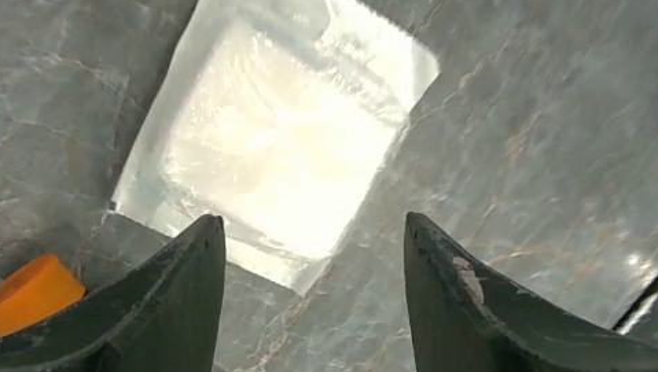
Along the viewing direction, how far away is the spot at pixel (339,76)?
Close to 22.8 centimeters.
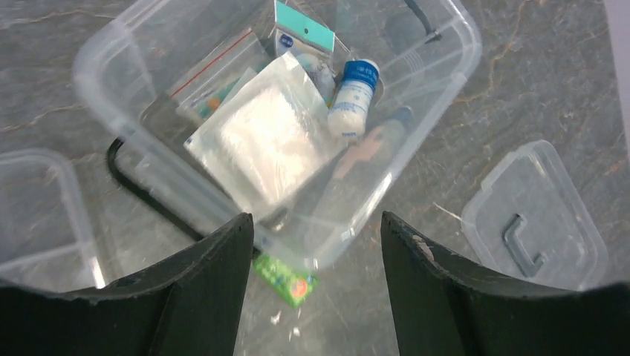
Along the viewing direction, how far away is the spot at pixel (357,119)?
Close to 26.3 centimeters.
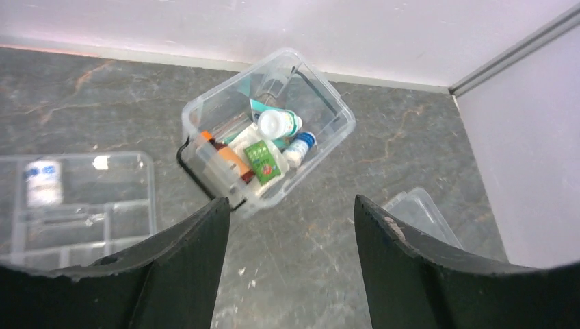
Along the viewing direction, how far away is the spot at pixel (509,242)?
Close to 67.3 centimeters.
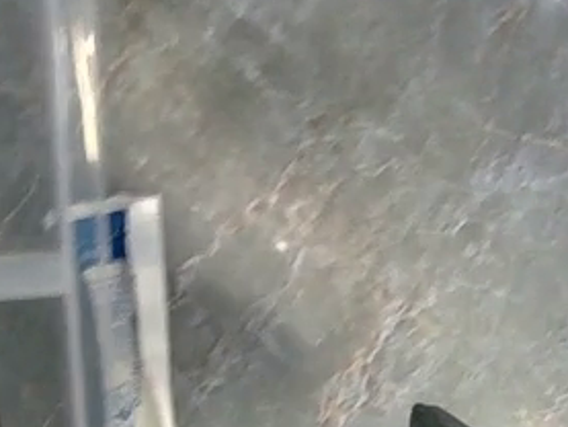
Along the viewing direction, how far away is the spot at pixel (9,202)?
Close to 15.1 centimeters.
